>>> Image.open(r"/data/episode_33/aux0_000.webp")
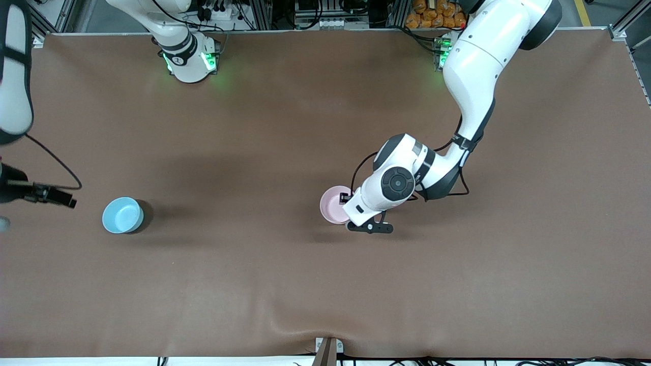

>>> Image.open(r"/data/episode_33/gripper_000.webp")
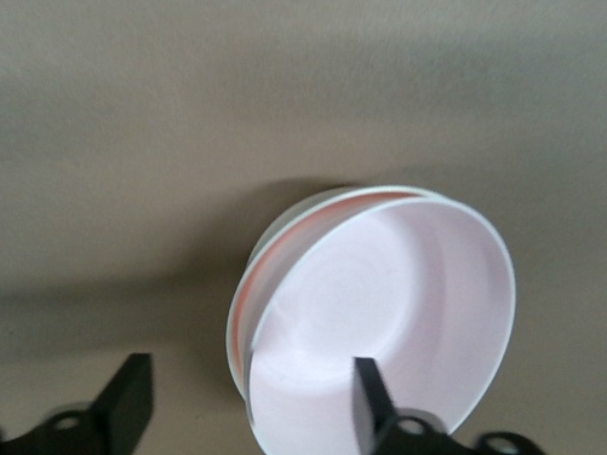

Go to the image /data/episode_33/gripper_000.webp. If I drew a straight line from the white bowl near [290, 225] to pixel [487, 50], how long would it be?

12.1 centimetres

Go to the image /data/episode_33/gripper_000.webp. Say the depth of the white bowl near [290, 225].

16.7 centimetres

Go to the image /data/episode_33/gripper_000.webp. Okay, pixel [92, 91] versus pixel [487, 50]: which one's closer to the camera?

Pixel [92, 91]

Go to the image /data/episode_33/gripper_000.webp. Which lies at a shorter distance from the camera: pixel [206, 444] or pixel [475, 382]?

Pixel [475, 382]

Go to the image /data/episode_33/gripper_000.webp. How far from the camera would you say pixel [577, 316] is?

26.5 centimetres

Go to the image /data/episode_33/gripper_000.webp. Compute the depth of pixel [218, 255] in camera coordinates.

20.6 centimetres

